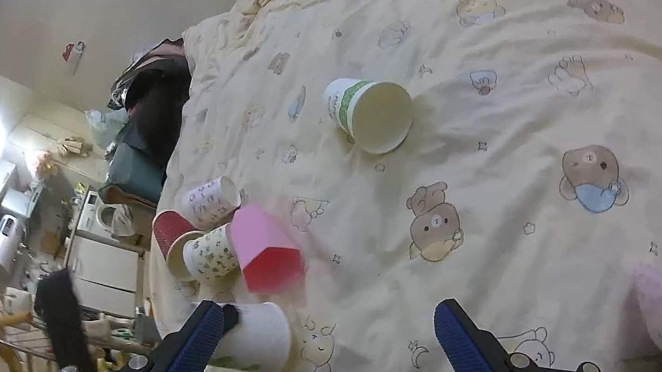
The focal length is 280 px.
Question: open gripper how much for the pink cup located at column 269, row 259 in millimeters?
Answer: 56 millimeters.

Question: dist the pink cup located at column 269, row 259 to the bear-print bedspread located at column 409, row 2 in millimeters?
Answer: 389 millimeters.

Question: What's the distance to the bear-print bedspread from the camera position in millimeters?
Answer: 295 millimeters.

